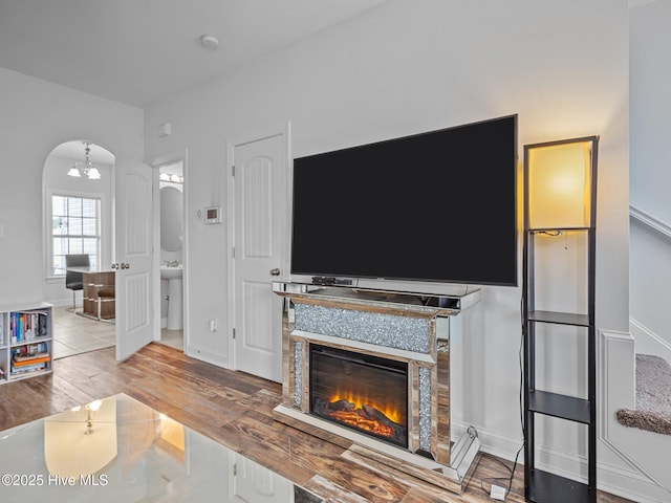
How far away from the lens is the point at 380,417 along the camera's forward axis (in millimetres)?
2023

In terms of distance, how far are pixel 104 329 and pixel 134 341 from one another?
5.07ft

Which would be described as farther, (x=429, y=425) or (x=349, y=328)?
(x=349, y=328)

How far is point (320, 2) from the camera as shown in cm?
236

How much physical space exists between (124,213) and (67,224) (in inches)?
163

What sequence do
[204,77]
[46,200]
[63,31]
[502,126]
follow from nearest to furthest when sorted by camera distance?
1. [502,126]
2. [63,31]
3. [204,77]
4. [46,200]

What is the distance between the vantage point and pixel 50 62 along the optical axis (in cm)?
314

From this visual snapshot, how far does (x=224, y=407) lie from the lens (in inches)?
99.9

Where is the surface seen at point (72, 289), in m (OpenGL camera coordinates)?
(-4.68, -0.68, -6.25)

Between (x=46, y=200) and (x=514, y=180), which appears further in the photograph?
(x=46, y=200)

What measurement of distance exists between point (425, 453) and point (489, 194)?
136 cm

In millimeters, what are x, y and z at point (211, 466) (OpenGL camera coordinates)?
(-511, -887, -1444)

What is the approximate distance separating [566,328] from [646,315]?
2.42 ft

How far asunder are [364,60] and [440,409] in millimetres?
2252

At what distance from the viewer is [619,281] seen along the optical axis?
165 cm

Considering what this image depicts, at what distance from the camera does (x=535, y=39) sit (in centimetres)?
185

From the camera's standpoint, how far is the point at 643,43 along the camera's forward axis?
2.12 m

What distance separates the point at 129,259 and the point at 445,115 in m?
3.43

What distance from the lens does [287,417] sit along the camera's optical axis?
232cm

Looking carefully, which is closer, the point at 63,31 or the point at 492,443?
the point at 492,443

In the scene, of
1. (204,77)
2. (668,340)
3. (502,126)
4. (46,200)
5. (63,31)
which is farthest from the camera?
(46,200)

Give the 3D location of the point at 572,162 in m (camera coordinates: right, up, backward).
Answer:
(1.05, 0.39, -1.55)

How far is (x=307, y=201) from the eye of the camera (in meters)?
2.45
